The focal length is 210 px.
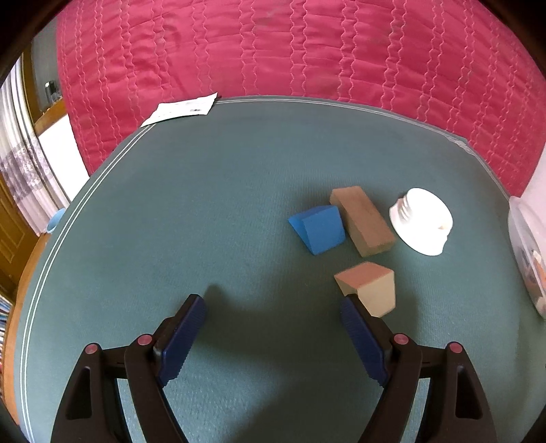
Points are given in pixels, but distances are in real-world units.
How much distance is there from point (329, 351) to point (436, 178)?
25.8cm

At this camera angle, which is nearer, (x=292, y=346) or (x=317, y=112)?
(x=292, y=346)

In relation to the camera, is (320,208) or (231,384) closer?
(231,384)

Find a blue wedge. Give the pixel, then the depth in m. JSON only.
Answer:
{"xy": [319, 230], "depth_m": 0.140}

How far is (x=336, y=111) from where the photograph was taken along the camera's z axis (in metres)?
0.318

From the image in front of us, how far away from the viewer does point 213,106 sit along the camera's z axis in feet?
1.100

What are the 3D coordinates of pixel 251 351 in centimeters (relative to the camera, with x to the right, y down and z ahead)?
(-1.3, 6.4, 10.7)

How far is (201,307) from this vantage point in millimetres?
110

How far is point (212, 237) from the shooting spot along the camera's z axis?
155 millimetres

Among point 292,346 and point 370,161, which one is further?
point 370,161

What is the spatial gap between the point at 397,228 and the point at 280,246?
3.93 inches

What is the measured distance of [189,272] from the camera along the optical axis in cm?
13.7

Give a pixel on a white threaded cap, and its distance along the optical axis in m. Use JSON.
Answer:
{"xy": [423, 222], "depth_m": 0.134}

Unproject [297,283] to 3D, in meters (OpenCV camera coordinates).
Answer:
(0.015, 0.028, 0.133)

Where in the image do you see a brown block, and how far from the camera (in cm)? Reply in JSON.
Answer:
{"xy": [363, 222], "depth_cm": 14.4}

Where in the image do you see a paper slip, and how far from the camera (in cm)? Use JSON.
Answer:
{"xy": [181, 109], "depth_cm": 32.9}

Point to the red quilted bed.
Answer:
(290, 48)

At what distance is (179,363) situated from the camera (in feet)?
0.233

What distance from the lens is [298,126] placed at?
269 millimetres

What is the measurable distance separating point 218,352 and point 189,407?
0.041 metres

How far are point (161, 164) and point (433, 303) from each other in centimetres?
31.3

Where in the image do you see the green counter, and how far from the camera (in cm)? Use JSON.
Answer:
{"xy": [205, 204], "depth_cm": 17.6}

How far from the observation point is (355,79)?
0.319 m
